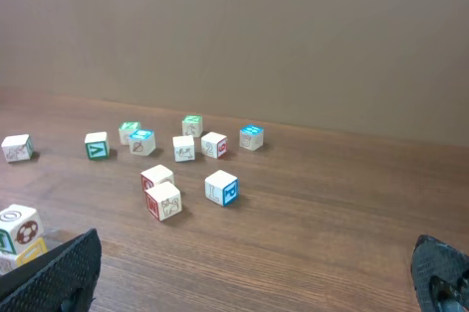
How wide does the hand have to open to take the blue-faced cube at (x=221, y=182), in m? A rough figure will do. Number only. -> 0.05
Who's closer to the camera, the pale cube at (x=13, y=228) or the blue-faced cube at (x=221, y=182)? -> pale cube
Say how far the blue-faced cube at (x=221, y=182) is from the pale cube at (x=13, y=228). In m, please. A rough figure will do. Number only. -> 0.21
